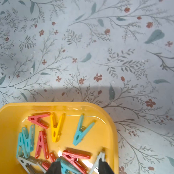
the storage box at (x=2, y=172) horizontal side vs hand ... left
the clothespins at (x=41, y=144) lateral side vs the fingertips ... left
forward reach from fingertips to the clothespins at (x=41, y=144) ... 5.0 in
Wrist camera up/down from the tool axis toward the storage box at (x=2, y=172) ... down
